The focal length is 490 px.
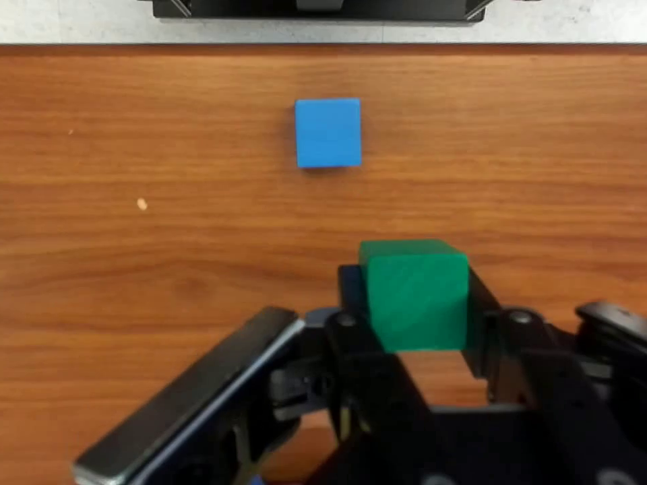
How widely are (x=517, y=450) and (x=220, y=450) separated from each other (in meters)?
0.056

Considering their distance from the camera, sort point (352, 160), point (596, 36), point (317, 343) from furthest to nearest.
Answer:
point (596, 36)
point (352, 160)
point (317, 343)

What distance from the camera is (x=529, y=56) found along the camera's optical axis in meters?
0.244

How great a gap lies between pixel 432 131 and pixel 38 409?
26.4 centimetres

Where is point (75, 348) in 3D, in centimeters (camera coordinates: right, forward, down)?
(-13.6, 27.1, 5.8)

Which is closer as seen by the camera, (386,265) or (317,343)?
(317,343)

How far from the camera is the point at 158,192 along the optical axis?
254 millimetres

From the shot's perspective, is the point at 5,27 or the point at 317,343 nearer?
the point at 317,343

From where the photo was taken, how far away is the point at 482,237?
0.862ft

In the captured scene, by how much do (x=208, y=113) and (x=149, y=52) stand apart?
0.130ft

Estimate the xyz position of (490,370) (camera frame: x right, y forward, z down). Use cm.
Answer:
(4.4, 13.0, 3.4)

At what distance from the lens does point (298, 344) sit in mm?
126

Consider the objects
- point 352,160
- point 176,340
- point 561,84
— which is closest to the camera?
point 352,160

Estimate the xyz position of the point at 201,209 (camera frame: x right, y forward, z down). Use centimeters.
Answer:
(-6.3, 25.7, -1.7)

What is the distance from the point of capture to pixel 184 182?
254 millimetres

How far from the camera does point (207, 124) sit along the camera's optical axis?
248 mm

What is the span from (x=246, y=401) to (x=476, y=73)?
205 mm

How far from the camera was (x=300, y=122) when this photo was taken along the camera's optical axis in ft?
0.716

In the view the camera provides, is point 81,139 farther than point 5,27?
No

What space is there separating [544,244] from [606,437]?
0.202m

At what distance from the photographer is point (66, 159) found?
0.821 ft

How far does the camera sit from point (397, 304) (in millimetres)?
148
